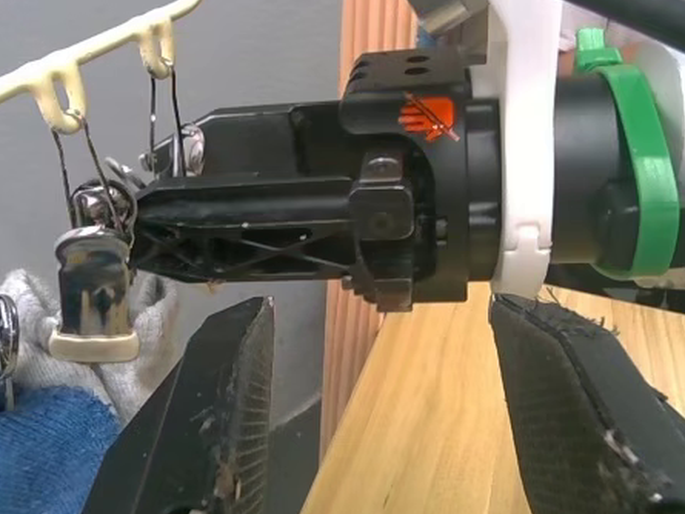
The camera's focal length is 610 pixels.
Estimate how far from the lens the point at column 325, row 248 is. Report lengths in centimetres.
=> 12.9 cm
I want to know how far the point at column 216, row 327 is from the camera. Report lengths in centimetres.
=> 8.4 cm
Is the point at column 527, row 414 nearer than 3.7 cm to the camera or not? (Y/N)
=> N
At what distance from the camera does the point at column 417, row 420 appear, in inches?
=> 16.2 in
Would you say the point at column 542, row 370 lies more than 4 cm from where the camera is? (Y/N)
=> Y
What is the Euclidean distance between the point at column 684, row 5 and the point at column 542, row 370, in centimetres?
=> 5.5 cm
